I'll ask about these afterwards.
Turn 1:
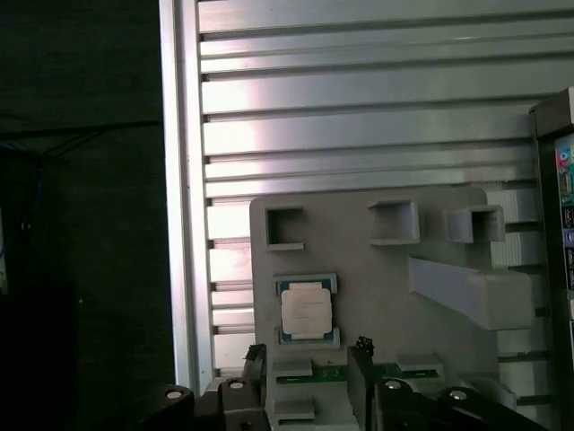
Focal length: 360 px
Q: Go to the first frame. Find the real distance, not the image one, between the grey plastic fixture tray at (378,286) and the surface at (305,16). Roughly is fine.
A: Approx. 264 mm
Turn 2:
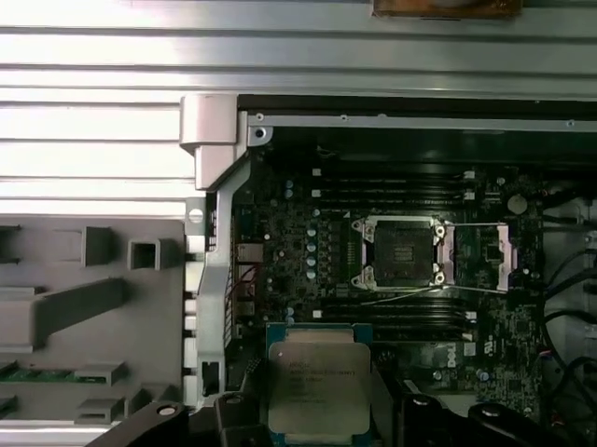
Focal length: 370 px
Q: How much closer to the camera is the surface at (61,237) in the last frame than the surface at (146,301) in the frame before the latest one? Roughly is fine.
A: 789 mm
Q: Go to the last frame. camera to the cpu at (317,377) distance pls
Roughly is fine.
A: Approx. 152 mm
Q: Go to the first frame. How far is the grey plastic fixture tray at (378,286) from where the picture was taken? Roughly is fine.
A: Approx. 322 mm
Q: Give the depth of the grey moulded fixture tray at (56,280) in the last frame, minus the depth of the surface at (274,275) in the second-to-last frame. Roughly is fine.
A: 53 mm
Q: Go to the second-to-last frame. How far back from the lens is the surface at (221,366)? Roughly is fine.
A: Approx. 329 mm
